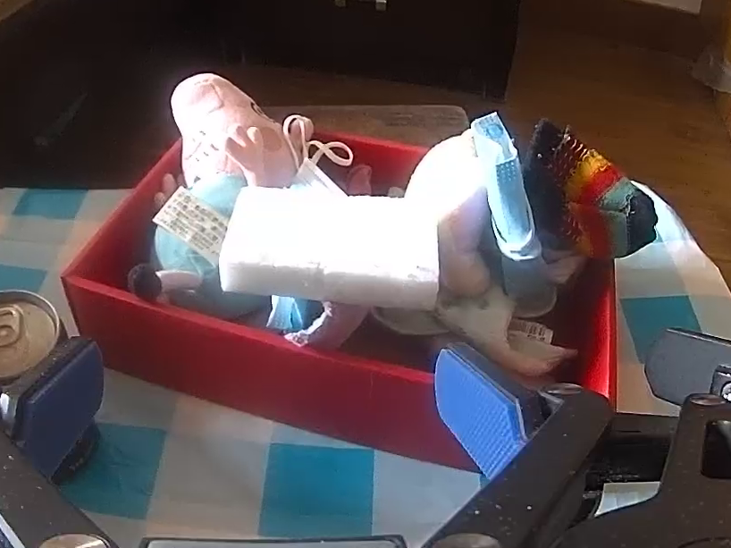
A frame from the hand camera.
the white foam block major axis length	9.3 centimetres
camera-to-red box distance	29.4 centimetres
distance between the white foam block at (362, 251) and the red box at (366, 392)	6.6 centimetres
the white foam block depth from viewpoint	28.6 centimetres
